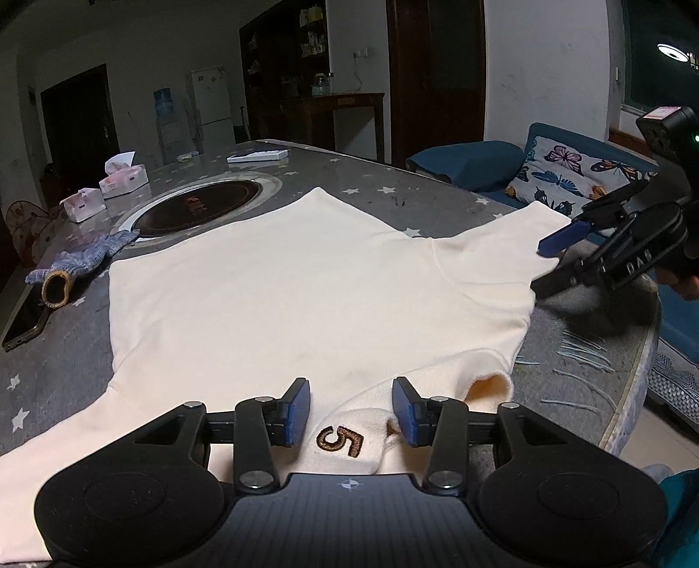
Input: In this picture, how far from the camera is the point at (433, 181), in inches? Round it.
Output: 19 in
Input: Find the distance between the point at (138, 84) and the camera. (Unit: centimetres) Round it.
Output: 292 cm
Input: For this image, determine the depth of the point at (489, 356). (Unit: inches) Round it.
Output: 7 in
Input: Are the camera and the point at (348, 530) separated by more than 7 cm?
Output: No
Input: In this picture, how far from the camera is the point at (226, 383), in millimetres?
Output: 175 mm
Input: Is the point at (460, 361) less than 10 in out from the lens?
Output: Yes
